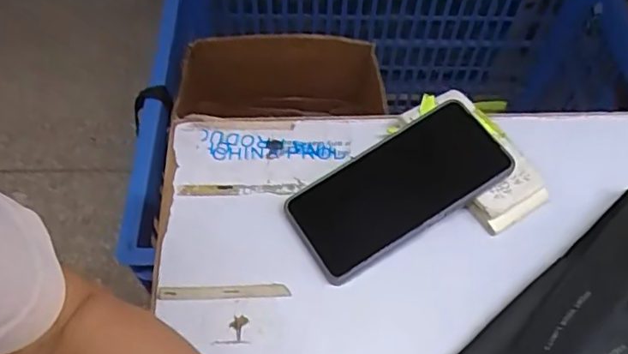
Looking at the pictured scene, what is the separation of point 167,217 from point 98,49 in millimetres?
1174

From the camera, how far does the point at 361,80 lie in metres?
0.97

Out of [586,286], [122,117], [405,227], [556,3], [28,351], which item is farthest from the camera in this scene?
[122,117]

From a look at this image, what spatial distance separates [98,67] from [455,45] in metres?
0.89

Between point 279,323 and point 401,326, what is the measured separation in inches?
3.33

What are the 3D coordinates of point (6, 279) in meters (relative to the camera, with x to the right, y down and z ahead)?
(-0.147, 0.049, 0.269)

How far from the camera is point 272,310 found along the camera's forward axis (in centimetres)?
39.4

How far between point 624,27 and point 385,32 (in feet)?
1.66

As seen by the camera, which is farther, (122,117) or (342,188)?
(122,117)

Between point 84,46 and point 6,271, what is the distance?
1.35 meters

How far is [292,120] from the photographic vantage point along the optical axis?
18.85 inches

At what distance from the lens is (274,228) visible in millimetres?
430

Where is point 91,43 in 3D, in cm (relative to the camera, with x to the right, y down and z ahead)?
(-58.3, -35.0, 147.5)

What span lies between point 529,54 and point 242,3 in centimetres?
61.4

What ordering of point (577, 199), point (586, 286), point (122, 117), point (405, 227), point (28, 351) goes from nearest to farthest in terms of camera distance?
point (28, 351)
point (586, 286)
point (405, 227)
point (577, 199)
point (122, 117)

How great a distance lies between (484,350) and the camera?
359 mm

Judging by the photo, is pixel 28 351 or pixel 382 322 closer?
pixel 28 351

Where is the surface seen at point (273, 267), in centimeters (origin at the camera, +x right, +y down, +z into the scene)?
(-3.0, 6.6, 41.0)

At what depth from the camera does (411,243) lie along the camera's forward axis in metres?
0.41

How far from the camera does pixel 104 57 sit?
1.45 meters

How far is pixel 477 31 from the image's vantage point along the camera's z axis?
3.816ft

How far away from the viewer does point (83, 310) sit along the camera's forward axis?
0.30 meters

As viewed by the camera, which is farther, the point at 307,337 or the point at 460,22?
the point at 460,22
